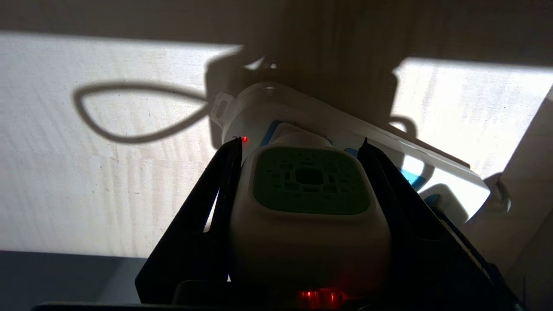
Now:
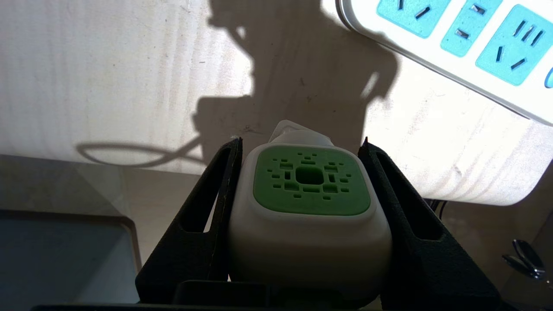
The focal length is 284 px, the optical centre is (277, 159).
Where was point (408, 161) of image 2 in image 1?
hidden
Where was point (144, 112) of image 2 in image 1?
[99, 226]
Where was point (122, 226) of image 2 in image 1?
hidden
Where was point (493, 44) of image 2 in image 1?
hidden
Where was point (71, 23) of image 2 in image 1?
[27, 173]
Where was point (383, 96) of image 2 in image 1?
hidden
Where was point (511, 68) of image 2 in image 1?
hidden
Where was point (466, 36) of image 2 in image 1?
hidden
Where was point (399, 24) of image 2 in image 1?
hidden
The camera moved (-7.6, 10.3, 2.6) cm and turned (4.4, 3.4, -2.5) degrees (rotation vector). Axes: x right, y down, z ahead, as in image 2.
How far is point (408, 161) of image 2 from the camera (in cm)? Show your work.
Match in image 1: hidden, so can't triangulate
Depth ≈ 22.2 cm
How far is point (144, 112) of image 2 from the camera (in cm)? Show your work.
Match in image 1: (99, 226)
Lens distortion: small
With the camera's turn undone = (99, 226) rotated by (-4.4, -3.4, 2.5) degrees = (67, 244)
Disparity in y = 244 − 112 = 132 px
Pixels from centre = 244 − 159 = 85 px
Depth = (focal length × move down − pixels from centre × move ahead) ÷ disparity = (284 × 10.3 − 85 × 2.6) ÷ 132 = (2925.2 − 221) ÷ 132 = 2704.2 ÷ 132 = 20.5 cm
